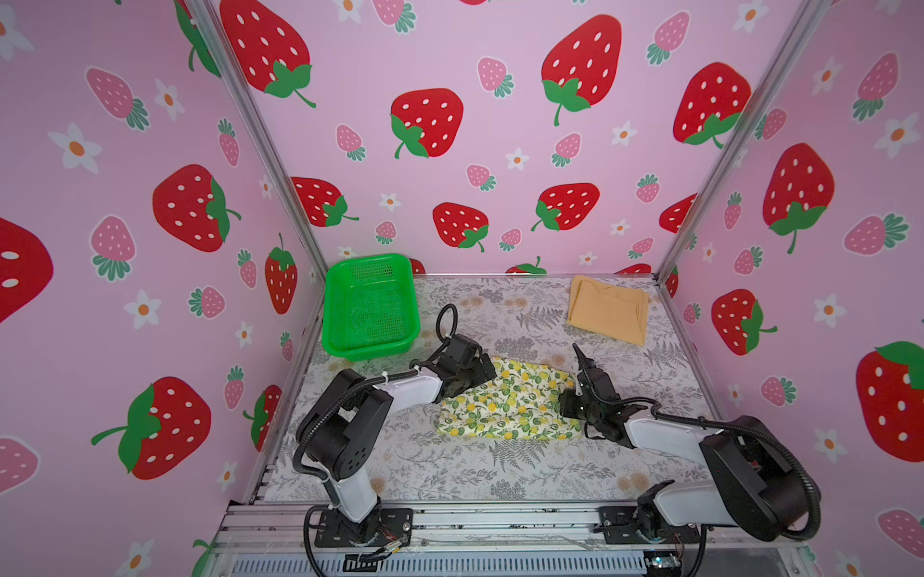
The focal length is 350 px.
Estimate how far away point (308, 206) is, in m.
1.055
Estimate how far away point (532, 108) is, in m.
0.863
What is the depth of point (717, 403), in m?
0.991
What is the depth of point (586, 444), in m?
0.873
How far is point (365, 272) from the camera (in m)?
1.186
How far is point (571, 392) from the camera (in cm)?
83.8
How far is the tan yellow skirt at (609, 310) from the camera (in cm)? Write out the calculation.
Physical span ≈ 25.3 cm
Edge pixels: (570, 299), (648, 321)
Apparent span = sqrt((648 - 570)^2 + (321 - 299)^2) = 81 px
Distance from the camera = focal length * physical span / apparent span = 350 * 25.3 / 81 = 109.3 cm
